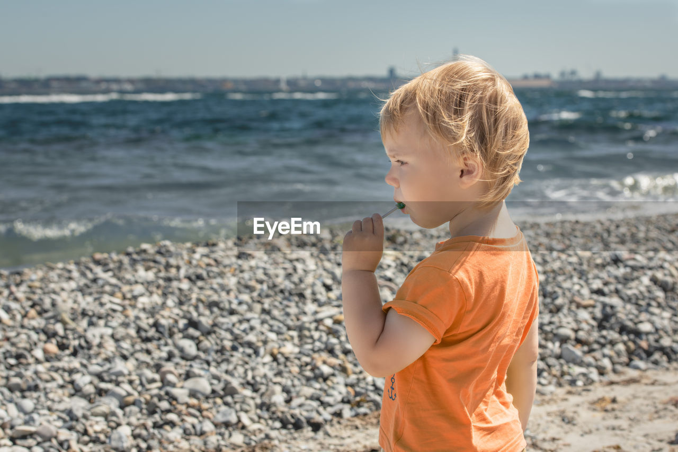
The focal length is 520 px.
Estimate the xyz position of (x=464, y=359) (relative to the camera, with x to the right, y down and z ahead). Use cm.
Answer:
(30, 32, 126)

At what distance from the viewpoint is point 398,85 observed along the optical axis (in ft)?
4.61

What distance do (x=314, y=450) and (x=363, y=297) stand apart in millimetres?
1724

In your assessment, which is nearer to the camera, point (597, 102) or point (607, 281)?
point (607, 281)

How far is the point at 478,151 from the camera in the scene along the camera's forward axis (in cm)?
122

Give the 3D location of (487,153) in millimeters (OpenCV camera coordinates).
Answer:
(352, -171, 1236)

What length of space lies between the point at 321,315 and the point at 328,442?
1.24m

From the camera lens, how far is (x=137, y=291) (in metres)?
4.18

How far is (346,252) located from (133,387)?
232 cm

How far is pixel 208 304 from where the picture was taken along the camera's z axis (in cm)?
398

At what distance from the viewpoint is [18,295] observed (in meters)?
4.16

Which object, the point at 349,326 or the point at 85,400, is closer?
the point at 349,326

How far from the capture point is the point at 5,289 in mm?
4391

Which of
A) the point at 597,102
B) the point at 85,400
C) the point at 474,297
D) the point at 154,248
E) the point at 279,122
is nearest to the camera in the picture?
the point at 474,297

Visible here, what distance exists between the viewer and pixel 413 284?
117cm

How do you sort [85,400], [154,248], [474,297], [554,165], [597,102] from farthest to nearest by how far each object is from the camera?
[597,102]
[554,165]
[154,248]
[85,400]
[474,297]

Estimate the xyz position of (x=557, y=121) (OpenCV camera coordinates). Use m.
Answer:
(10.01, -4.78, 23.83)

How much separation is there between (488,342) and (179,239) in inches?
237

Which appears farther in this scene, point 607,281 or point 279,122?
point 279,122

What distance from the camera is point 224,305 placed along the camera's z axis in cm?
395

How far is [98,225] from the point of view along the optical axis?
7.37 metres

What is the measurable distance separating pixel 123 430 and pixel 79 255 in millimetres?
3939

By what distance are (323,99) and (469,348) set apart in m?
54.3
